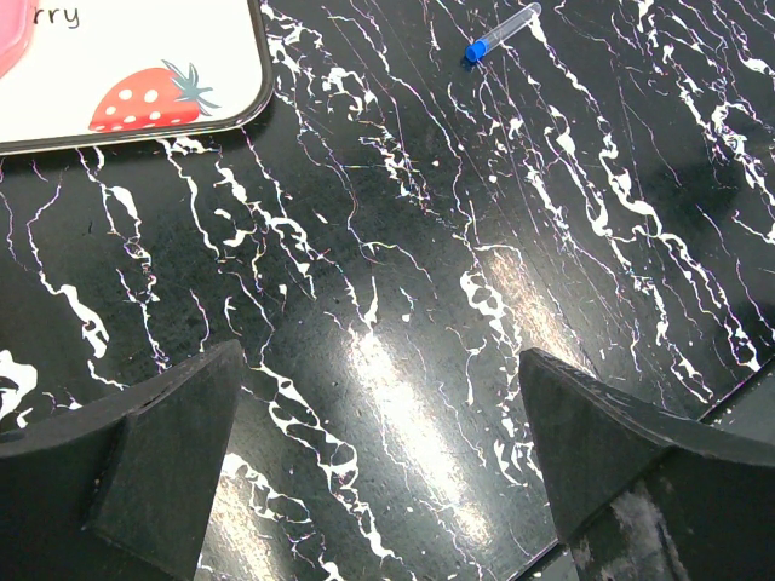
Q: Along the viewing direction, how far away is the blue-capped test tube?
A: Approx. 40.5 centimetres.
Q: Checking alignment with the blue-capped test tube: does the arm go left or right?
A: Right.
